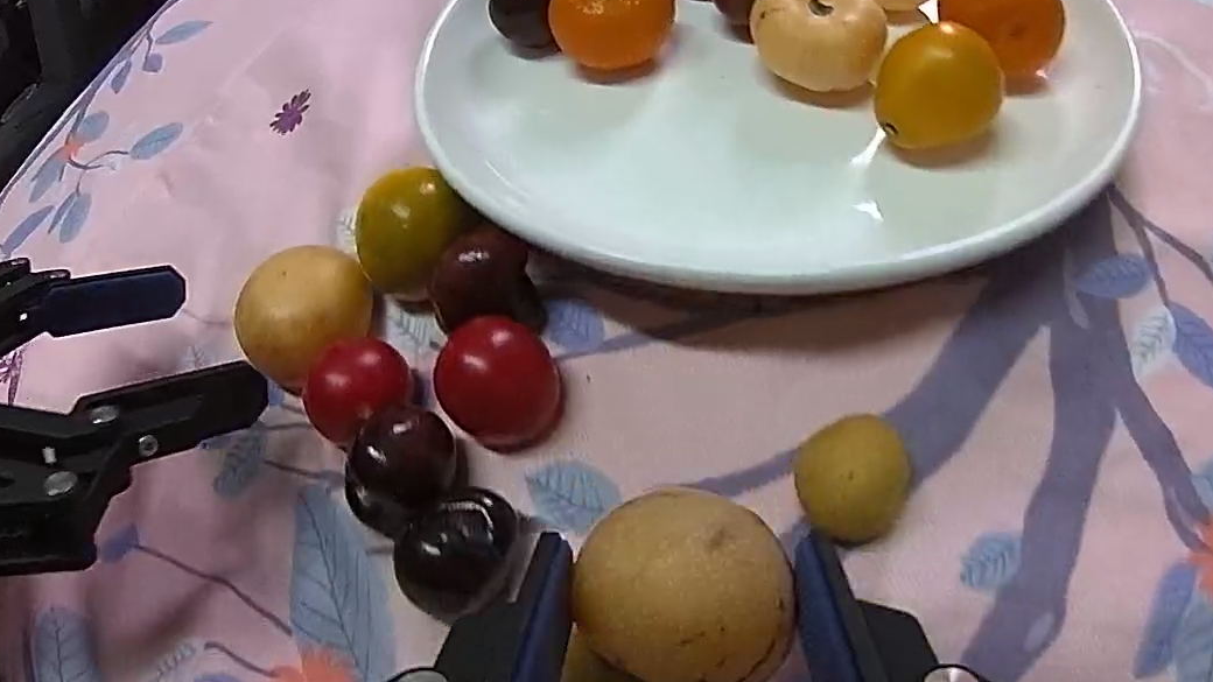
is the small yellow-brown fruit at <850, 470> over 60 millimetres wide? no
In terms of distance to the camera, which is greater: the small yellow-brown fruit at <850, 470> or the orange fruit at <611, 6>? the orange fruit
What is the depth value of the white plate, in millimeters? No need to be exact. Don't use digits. two hundred sixteen millimetres
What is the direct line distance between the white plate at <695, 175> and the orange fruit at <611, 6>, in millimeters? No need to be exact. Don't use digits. seventy-one millimetres
